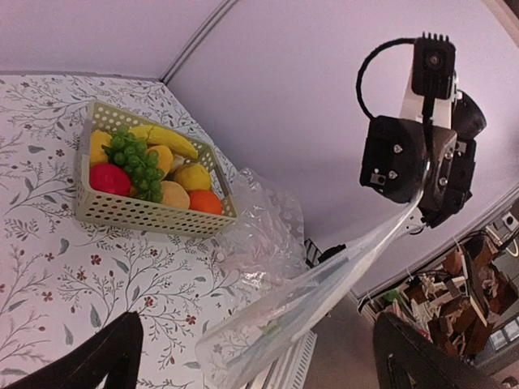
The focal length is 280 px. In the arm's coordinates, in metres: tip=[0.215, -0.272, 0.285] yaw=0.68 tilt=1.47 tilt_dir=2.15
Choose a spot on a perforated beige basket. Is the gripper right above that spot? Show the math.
Perforated beige basket: at (96, 207)
Going straight down, the gripper lands: below the image
Gap right in the image: about -0.086 m
Gap up in the image: about 0.218 m
Image right, in the arm's axes = (cos(yaw), sin(yaw)) = (cos(0.68), sin(0.68)) = (0.778, 0.629)
Image up, in the arm's axes = (-sin(yaw), cos(yaw)) = (-0.629, 0.778)
Move = gap right * image right + gap up * image up = -0.086 * (0.778, 0.629) + 0.218 * (-0.629, 0.778) = (-0.204, 0.116) m
Target = tip + move = (0.215, -0.272) + (-0.204, 0.116) = (0.011, -0.156) m
Distance to move = sqrt((-0.204)^2 + 0.116^2) = 0.235 m
Lined up (within 0.02 m)? 0.235 >= 0.02, so no
